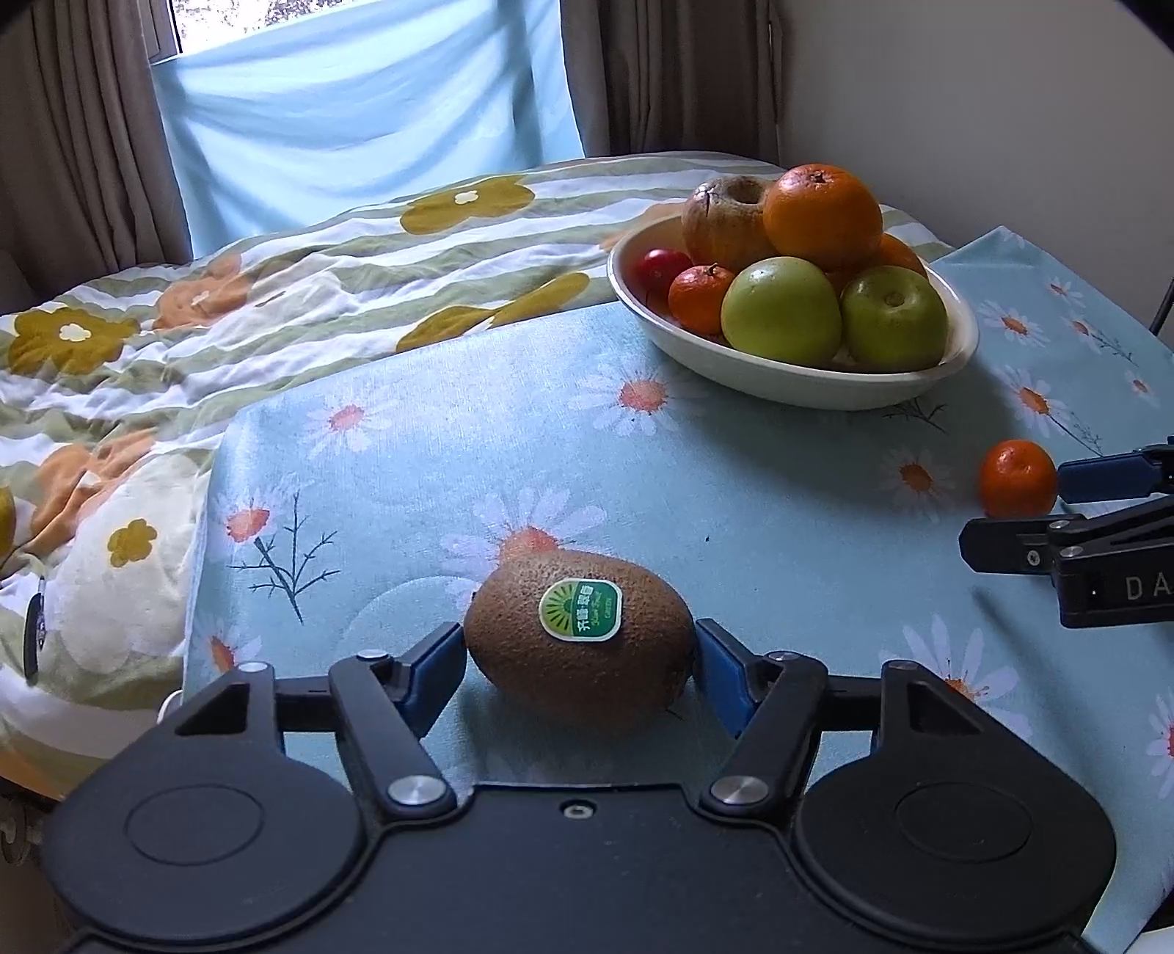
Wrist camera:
(1) Width of the brown kiwi please.
Solution: 5.8 cm
(2) Which of the brown kiwi and the flowered quilt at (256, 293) is the camera farther from?
Solution: The flowered quilt
(3) How far off is the daisy-print tablecloth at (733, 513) from whoever took this picture?
Solution: 19.4 cm
